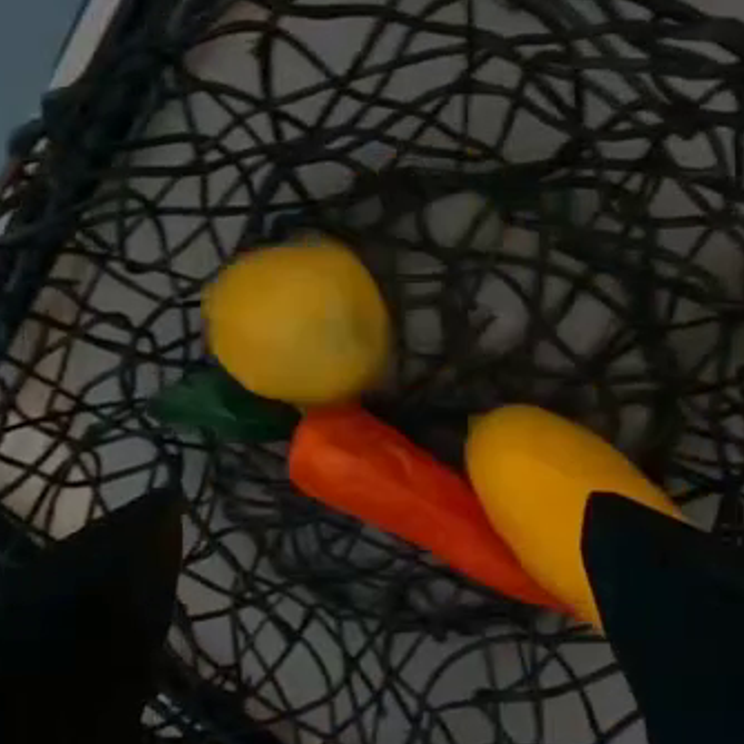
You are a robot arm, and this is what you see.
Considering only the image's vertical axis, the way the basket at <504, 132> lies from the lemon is up.
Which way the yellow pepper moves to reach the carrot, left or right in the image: left.
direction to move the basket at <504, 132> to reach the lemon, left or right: left
